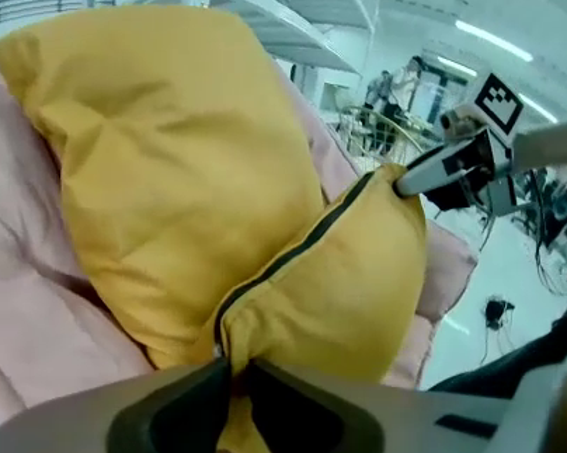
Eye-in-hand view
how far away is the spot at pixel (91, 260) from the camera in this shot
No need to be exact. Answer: 15 centimeters
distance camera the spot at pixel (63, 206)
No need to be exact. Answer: 13 centimeters
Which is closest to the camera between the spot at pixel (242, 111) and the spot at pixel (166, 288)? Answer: the spot at pixel (166, 288)
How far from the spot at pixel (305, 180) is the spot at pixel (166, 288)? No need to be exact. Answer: 24 centimeters
